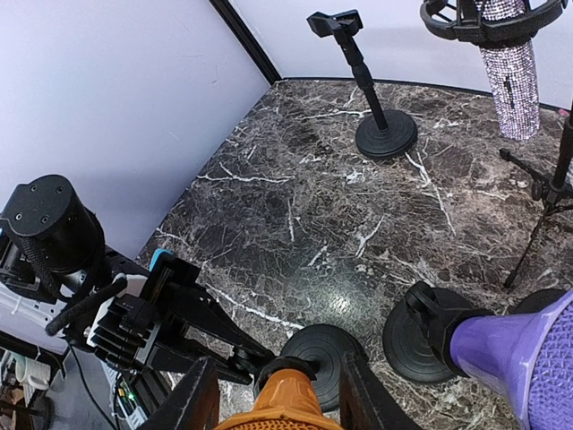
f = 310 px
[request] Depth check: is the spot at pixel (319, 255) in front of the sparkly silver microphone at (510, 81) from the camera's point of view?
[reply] Nope
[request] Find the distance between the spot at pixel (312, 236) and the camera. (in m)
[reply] Roughly 0.462 meters
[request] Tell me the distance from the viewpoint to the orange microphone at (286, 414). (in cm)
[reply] Roughly 7.9 centimeters
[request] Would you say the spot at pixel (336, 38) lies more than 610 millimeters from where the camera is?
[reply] Nope
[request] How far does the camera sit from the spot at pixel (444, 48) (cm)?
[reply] Roughly 43.2 centimeters
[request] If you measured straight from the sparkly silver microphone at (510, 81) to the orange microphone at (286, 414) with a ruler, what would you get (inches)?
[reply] Roughly 8.7 inches
